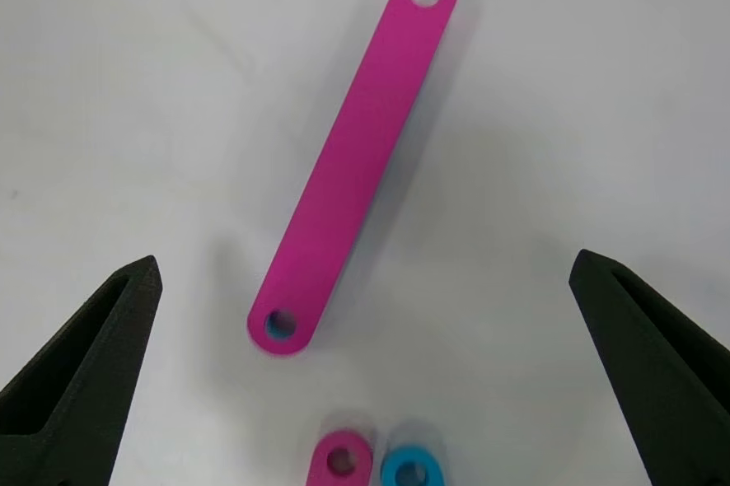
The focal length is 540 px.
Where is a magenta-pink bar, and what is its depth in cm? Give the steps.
Position in the image: (329, 214)
Edge pixels: (321, 153), (381, 180)
Size in the image = √((381 - 321)² + (180 - 153)²) = 66 px
Actual size ≈ 2.0 cm
Depth = focal length · actual size / size in the image = 540 · 2.0 / 66 = 16.4 cm
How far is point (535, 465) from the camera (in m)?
0.161
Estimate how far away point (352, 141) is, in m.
0.160
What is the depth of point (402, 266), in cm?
16.9
